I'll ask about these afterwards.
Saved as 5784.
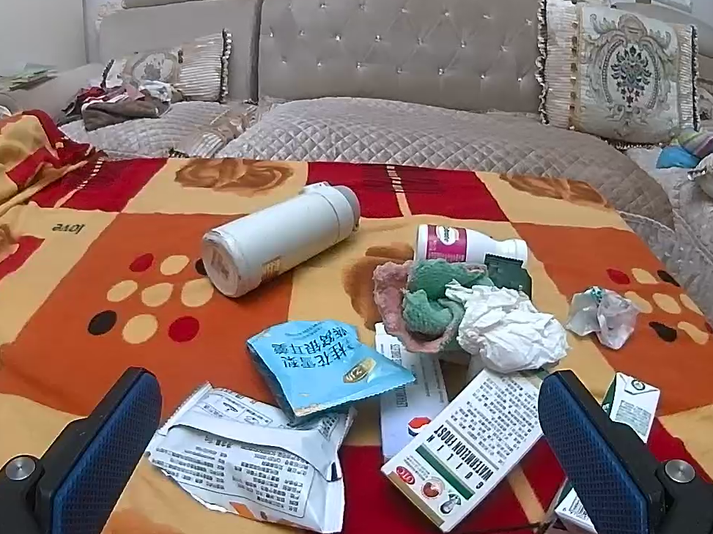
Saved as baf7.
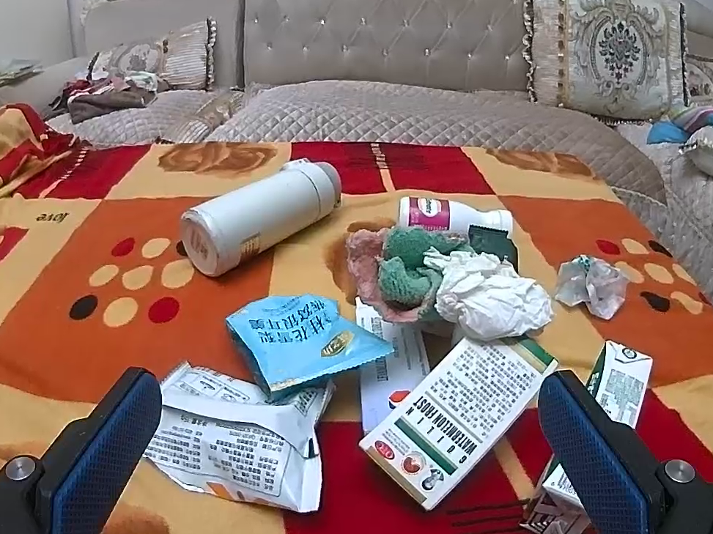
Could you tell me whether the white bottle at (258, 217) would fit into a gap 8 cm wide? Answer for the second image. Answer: Yes
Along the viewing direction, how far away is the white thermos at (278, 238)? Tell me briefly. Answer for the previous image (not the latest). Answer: 40.0 cm from the camera.
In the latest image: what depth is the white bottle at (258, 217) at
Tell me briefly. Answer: Roughly 39.1 cm.
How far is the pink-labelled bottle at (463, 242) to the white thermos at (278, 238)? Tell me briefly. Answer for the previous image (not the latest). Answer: About 16.9 cm.
